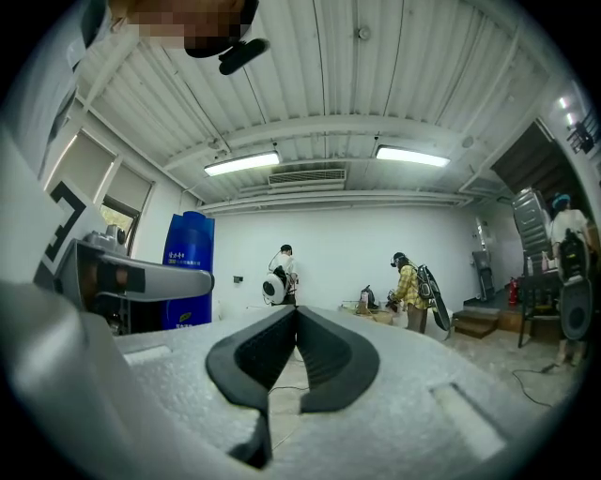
Prompt: i need the depth for the spot at pixel (x=257, y=223)
Use a full sentence.
Response: The camera sees the spot at pixel (x=257, y=223) at a depth of 286 cm.

Prompt: Given 700 cm, is the spot at pixel (x=202, y=189) nearer the camera than that? (Y/N)
Response: Y

Prompt: Work out which of the spot at pixel (x=267, y=157) and the spot at pixel (x=377, y=202) is closer to the camera. Use a full sentence.
Response: Out of the spot at pixel (x=267, y=157) and the spot at pixel (x=377, y=202), closest to the camera is the spot at pixel (x=267, y=157).

Prompt: Please report how much more distance separates the camera from the spot at pixel (x=398, y=194) than from the spot at pixel (x=412, y=298). Use a full sentence.
Response: The extra depth of the spot at pixel (x=398, y=194) over the spot at pixel (x=412, y=298) is 81 cm.

Prompt: Does the spot at pixel (x=312, y=172) sit beyond the 90 cm mark from the camera? (Y/N)
Response: Y

Prompt: How far off is the spot at pixel (x=312, y=172) from the spot at pixel (x=202, y=189)? Use a full sentence.
Response: The distance of the spot at pixel (x=202, y=189) from the spot at pixel (x=312, y=172) is about 237 cm.

